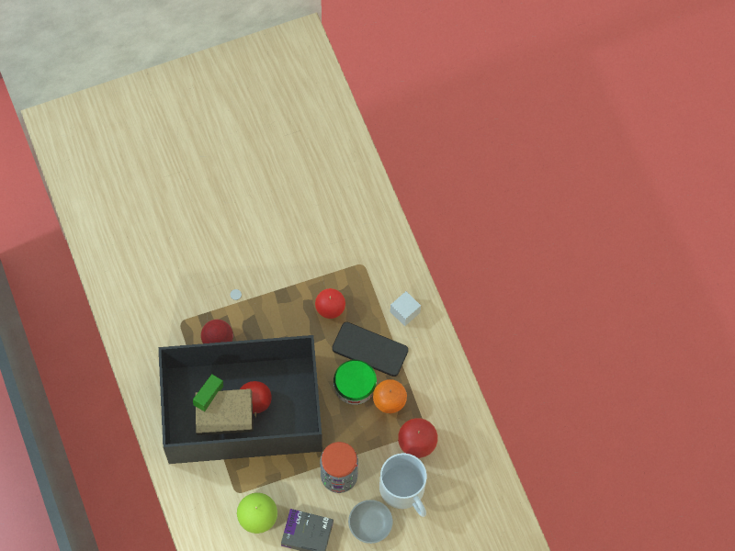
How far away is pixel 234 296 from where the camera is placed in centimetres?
346.6

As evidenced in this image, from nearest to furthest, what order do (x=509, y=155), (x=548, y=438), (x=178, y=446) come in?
(x=178, y=446), (x=548, y=438), (x=509, y=155)

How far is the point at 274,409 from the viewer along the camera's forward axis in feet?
11.08

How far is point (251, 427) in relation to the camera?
327.8cm

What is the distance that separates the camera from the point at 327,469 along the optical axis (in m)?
3.21

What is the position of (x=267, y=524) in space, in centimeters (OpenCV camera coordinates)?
(-18.9, 47.2, 324.3)

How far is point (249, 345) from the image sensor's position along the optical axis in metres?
3.32

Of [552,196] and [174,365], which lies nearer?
[174,365]

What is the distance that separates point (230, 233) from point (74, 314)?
0.82 metres

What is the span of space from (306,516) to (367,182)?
0.73m

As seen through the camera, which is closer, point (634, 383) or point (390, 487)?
point (390, 487)

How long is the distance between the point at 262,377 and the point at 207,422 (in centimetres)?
17.1

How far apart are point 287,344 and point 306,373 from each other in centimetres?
9.8

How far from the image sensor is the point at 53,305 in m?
4.20

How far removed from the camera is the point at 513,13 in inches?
177.85

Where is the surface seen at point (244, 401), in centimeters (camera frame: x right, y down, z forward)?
(-23.6, 24.3, 329.5)

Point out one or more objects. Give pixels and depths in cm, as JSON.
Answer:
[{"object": "box", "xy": [306, 532], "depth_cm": 326.3}, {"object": "block", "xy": [208, 392], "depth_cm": 328.2}]

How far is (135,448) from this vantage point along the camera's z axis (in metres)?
4.07
